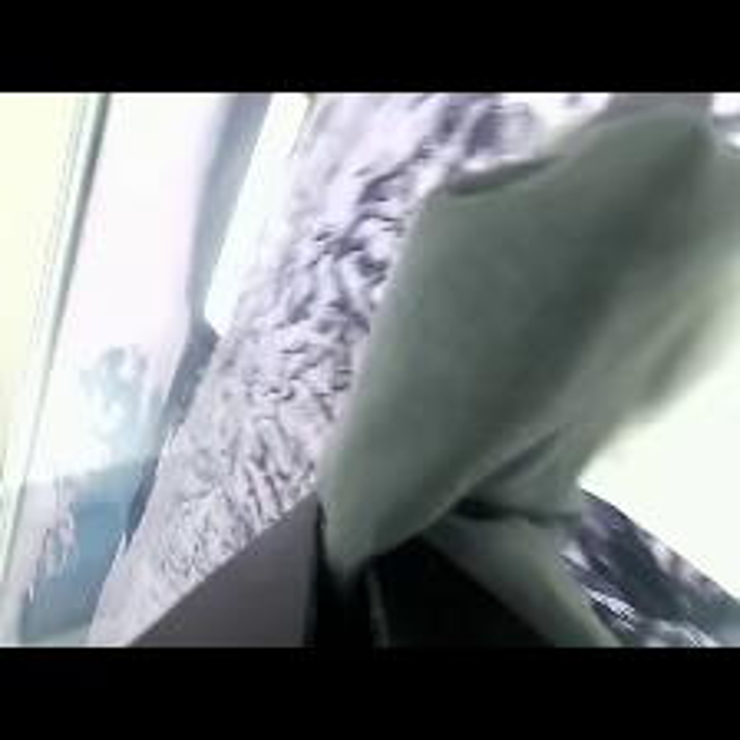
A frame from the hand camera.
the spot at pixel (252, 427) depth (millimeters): 754
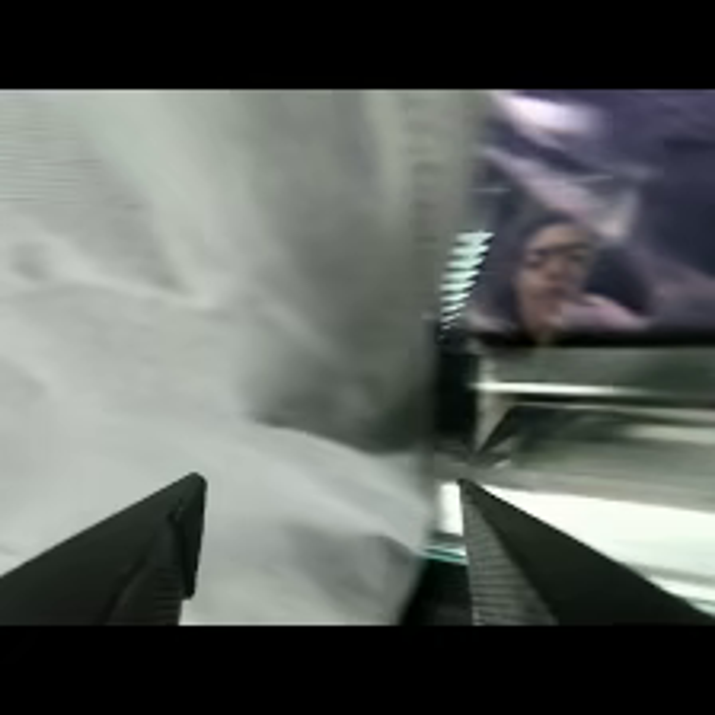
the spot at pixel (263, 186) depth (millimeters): 136
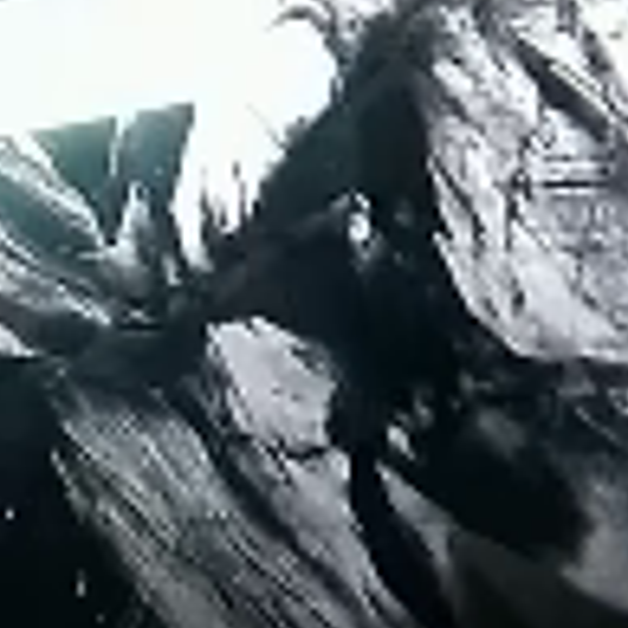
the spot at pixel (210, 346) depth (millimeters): 328
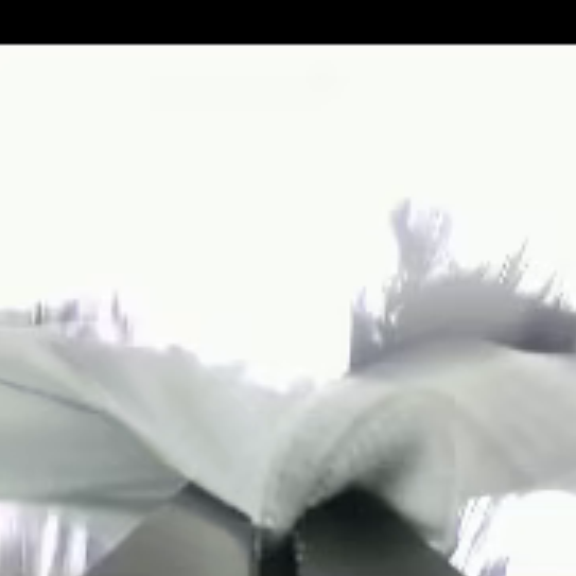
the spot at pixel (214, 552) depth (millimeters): 104
